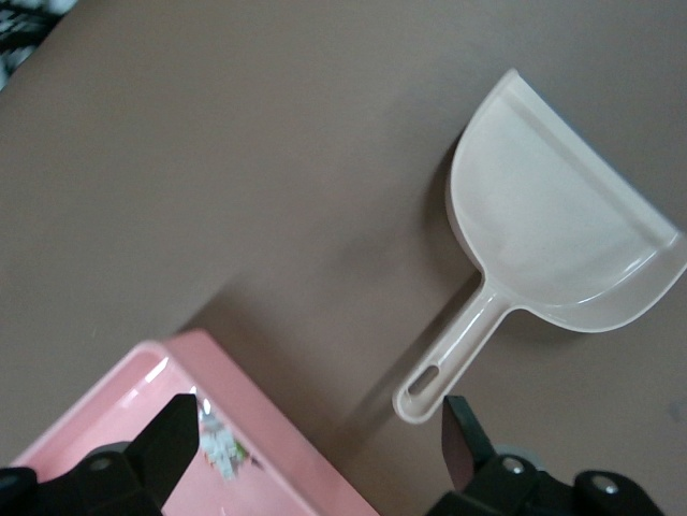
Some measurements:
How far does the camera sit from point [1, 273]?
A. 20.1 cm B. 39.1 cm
B
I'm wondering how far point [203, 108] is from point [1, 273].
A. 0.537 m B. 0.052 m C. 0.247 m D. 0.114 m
C
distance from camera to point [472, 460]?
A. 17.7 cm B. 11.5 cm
B
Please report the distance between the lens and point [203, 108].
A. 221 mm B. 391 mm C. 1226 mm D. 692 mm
B
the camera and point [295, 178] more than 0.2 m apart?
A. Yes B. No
A
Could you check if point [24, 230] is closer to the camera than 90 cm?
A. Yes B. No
A
